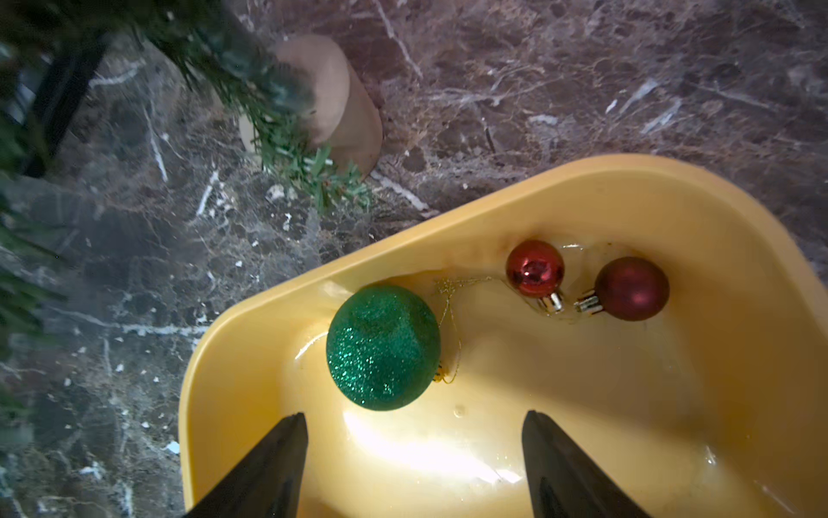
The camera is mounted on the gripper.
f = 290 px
The left-right offset of the glossy dark red ball near column 536, row 261 with respect to the end effector is 6 centimetres to the right.
The distance from the fingertips to the green ball near column 384, row 333 is 4 centimetres.
The camera sees the glossy dark red ball near column 536, row 261 at a depth of 14 centimetres.
The TCP, moving up or down in the tool frame to center on the glossy dark red ball near column 536, row 261, needs to go 3 centimetres up.
